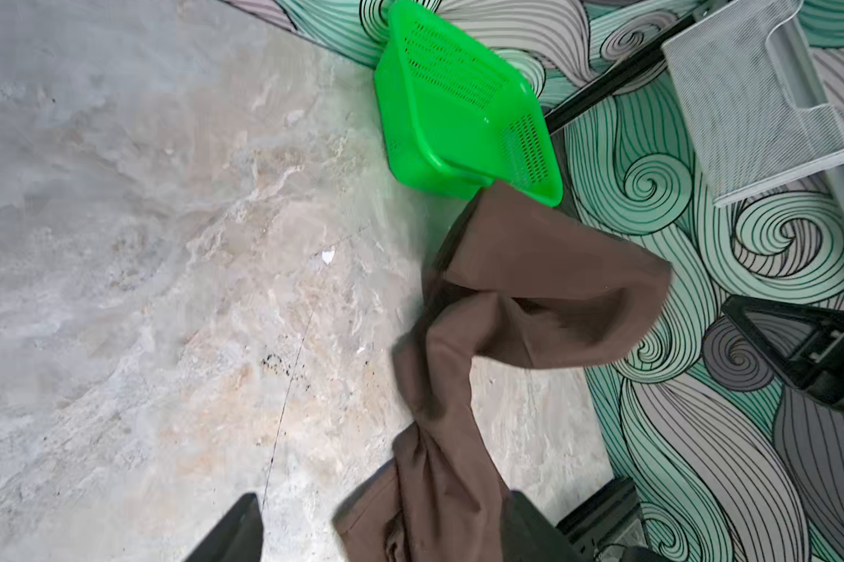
Q1. I need to know whether the trousers at (x=438, y=480) is less than 20 cm from the hand's fingertips. (yes/no)
A1. no

